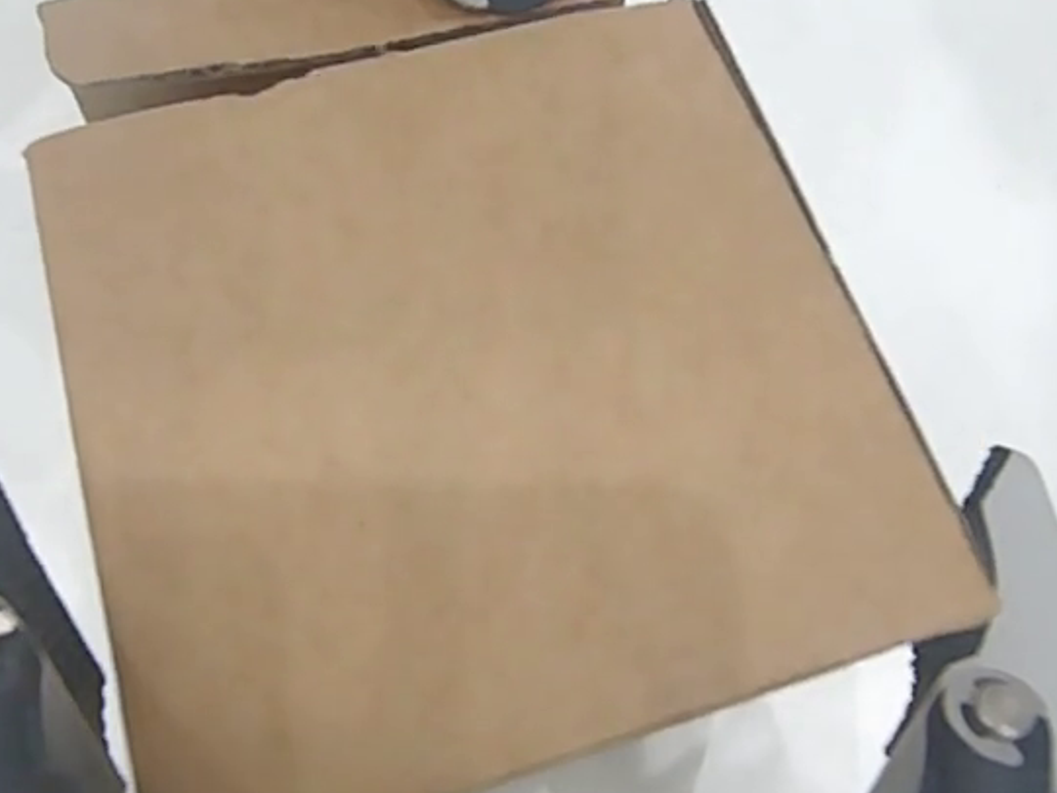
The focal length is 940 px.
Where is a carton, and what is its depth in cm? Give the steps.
Position in the image: (464, 377)
Edge pixels: (77, 460), (810, 217)
Size in the image = √((810 - 77)² + (460 - 217)²) = 772 px
True size ≈ 8.4 cm
Depth = focal length × true size / size in the image = 940 × 8.4 / 772 = 10.2 cm
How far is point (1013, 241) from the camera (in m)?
0.198
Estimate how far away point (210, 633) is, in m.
0.088
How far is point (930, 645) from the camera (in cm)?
9.2
